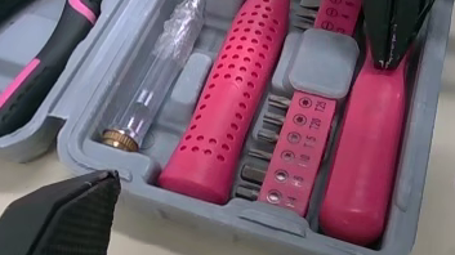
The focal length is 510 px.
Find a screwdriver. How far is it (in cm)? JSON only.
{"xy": [133, 119], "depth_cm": 18.2}
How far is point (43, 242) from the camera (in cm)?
6.6
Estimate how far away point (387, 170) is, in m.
0.167
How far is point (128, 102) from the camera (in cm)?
18.7
